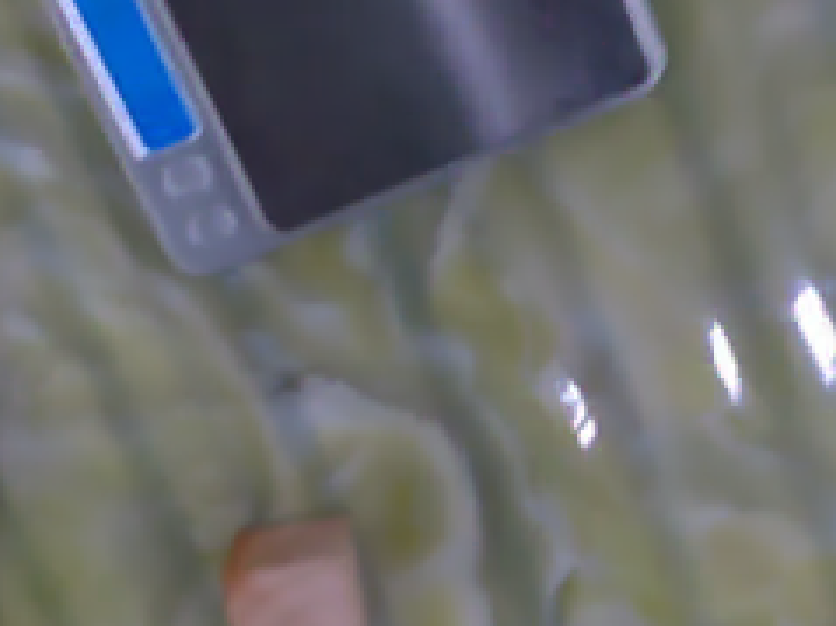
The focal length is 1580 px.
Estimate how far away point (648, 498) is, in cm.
41.7
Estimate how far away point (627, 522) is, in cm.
41.9
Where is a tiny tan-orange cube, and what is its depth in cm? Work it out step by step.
Location: (295, 561)
Opposite edges: (227, 611), (363, 595)
Span in pixels = √((363 − 227)² + (611 − 595)²) = 137 px
True span ≈ 3.4 cm
Depth = focal length × true span ÷ span in pixels = 1580 × 3.4 ÷ 137 = 39.2 cm
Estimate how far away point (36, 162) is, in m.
0.389
